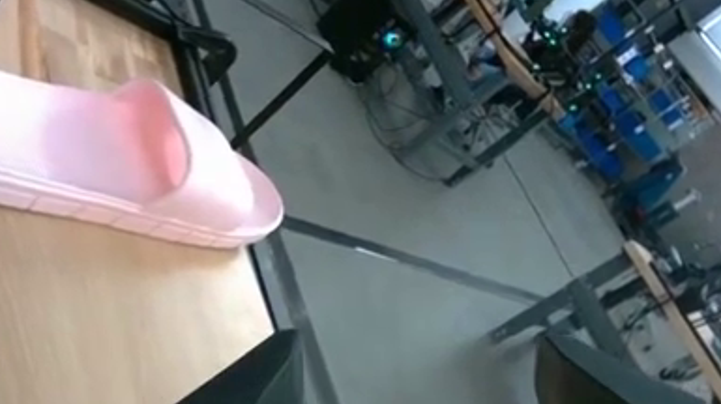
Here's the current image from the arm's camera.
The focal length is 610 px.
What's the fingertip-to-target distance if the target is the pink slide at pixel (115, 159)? About 32.0 centimeters
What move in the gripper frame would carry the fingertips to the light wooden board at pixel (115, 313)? Left 15.7 centimeters / down 9.6 centimeters / forward 21.1 centimeters
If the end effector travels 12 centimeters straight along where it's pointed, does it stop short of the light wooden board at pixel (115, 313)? Yes
